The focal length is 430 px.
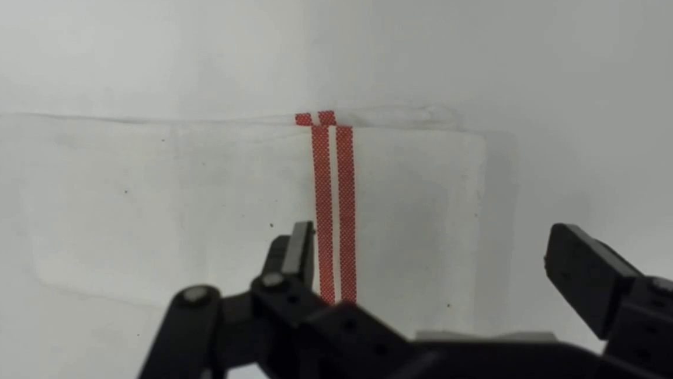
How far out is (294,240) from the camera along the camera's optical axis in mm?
141

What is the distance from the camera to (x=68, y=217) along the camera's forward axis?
0.34 meters

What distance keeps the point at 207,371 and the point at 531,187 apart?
0.21 metres

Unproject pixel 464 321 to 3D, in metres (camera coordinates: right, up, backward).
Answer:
(0.083, -0.086, -0.275)

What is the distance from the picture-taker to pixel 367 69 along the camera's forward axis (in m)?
0.25

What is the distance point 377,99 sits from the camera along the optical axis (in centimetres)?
25.2

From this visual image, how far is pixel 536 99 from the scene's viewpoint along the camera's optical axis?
8.99 inches

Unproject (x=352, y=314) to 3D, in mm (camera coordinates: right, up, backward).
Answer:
(4, -28, -95)

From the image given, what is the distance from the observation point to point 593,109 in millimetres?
222

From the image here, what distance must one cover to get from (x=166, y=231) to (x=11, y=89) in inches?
6.19

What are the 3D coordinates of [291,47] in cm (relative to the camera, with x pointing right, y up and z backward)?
(-2.7, 8.5, -25.8)

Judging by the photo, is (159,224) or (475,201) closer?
(475,201)

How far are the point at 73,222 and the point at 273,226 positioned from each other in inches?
6.71

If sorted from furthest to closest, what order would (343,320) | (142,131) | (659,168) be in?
(142,131), (659,168), (343,320)

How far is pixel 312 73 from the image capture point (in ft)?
0.85

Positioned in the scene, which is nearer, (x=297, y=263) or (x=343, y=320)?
(x=343, y=320)

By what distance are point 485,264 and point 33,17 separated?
345mm

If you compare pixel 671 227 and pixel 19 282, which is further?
pixel 19 282

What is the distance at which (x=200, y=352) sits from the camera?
9.0cm

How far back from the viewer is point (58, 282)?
0.37 metres

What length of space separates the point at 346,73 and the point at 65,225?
258 millimetres

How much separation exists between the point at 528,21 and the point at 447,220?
0.12 meters

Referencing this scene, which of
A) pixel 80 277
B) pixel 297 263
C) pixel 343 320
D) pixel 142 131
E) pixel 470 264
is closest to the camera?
pixel 343 320
